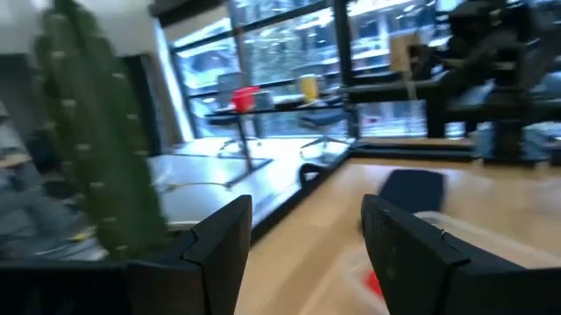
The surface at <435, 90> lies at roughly 916 mm from the camera.
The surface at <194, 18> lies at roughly 3871 mm from the camera.
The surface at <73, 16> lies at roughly 199 mm from the camera.
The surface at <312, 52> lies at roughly 3301 mm from the camera.
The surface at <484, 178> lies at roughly 568 mm from the camera.
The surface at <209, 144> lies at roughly 4569 mm from the camera.
